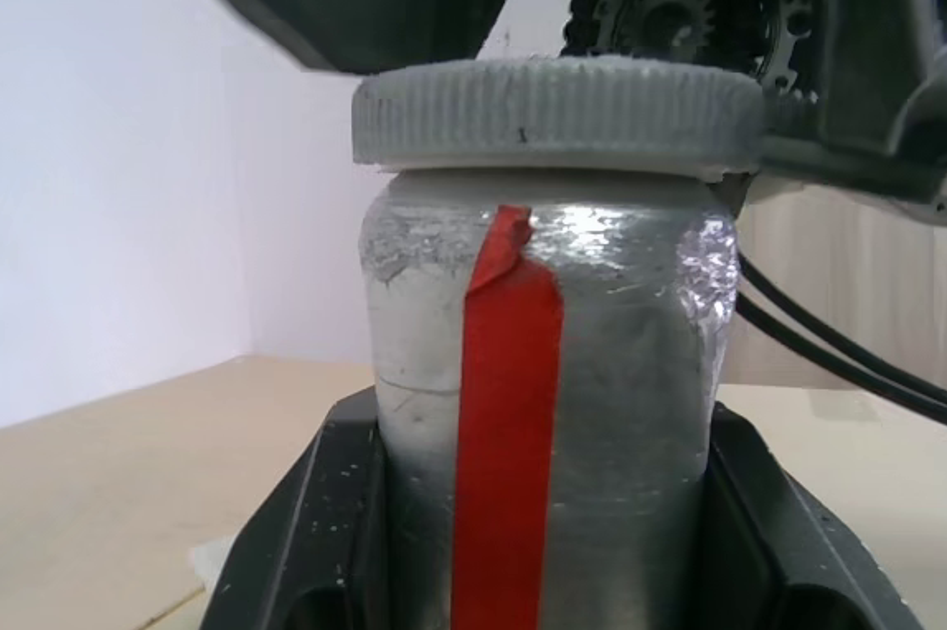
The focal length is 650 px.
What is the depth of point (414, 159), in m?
0.066
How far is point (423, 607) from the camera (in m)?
0.074
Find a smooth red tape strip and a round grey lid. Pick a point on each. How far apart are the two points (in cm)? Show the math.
Smooth red tape strip: at (512, 329), depth ≈ 6.3 cm
Round grey lid: at (617, 114), depth ≈ 5.9 cm
Gap across the image ≈ 2.2 cm
Depth gap = 6.3 - 5.9 = 0.4 cm
Straight-line distance = √(gap across the image² + depth gap²) = √(2.2² + 0.4²) = 2.2 cm
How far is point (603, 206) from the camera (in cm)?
6.1
